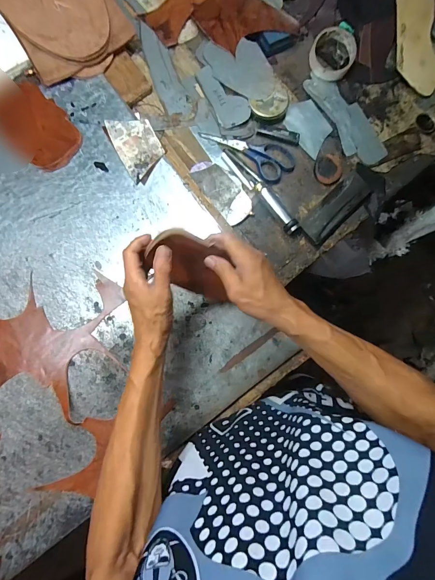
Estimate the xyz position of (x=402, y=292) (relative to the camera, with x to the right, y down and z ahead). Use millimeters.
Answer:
(888, 10, 1480)

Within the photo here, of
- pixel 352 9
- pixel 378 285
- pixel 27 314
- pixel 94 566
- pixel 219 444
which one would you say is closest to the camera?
pixel 94 566

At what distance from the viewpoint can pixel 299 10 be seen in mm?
637

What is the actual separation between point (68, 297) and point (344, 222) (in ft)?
1.65

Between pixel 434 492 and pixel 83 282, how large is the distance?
0.49 metres

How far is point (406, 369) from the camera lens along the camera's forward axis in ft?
1.18

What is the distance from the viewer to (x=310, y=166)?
572 mm

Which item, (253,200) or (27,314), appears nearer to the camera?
(27,314)

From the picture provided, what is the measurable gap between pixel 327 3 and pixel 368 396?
0.75m

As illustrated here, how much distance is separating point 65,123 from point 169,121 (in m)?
0.18

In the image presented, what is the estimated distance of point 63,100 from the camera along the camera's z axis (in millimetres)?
537

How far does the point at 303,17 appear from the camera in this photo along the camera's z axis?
632 millimetres

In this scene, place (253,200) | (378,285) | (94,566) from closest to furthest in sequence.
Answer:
1. (94,566)
2. (253,200)
3. (378,285)

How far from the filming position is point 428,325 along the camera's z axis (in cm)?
144.4

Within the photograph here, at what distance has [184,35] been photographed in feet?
1.92

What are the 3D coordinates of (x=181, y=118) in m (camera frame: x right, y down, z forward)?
(-0.066, -0.318, 0.574)

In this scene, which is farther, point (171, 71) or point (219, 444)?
point (171, 71)

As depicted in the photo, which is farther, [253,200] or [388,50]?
[388,50]

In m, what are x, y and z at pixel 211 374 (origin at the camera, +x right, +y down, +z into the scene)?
(-0.009, 0.133, 0.486)

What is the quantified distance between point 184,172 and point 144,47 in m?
0.27

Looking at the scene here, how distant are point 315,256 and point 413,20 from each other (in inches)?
19.97

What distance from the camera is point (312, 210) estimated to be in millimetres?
559

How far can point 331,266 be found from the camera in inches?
51.21
